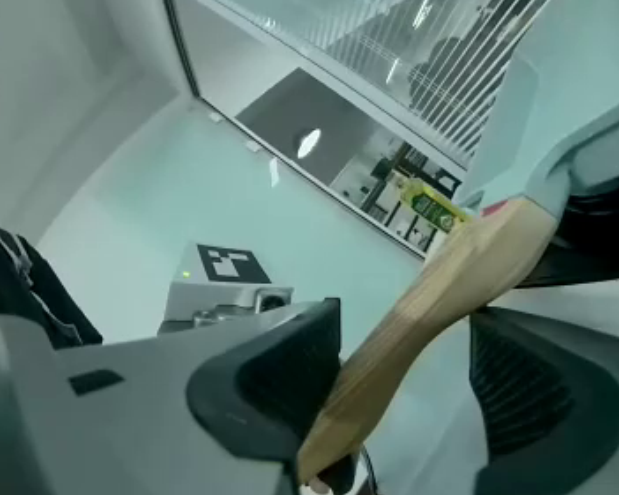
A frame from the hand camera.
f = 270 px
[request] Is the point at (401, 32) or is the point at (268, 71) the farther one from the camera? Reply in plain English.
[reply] Of the pair the point at (401, 32) and the point at (268, 71), the one farther out is the point at (268, 71).
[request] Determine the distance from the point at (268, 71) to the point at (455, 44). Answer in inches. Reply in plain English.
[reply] The real-world distance between the point at (268, 71) and the point at (455, 44) is approximately 69.0 in.
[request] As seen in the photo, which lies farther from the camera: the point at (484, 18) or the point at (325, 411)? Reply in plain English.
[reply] Out of the point at (484, 18) and the point at (325, 411), the one further from the camera is the point at (484, 18).
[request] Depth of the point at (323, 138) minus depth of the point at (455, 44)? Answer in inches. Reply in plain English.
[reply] From the camera, the point at (323, 138) is more distant than the point at (455, 44) by 112.2 in.
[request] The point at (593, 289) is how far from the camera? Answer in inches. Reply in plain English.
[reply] The point at (593, 289) has a depth from the camera of 3.2 in.
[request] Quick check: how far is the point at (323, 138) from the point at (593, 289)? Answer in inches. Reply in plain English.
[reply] A string stretched from the point at (323, 138) to the point at (593, 289) would measure 136.1 in.
